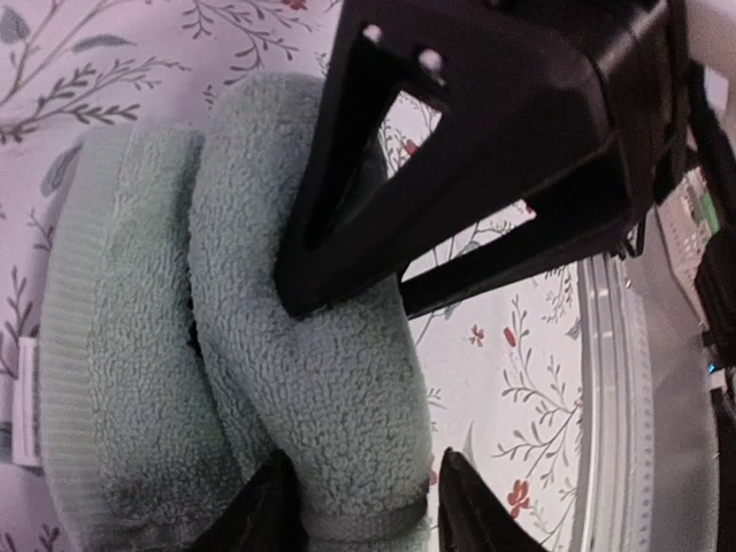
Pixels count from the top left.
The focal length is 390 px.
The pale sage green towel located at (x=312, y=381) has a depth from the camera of 8.4 centimetres.
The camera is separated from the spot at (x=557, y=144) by 5.2 centimetres.
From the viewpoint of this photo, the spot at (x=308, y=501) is 8.1 centimetres away.
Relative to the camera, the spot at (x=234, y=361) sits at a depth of 8.7 centimetres.
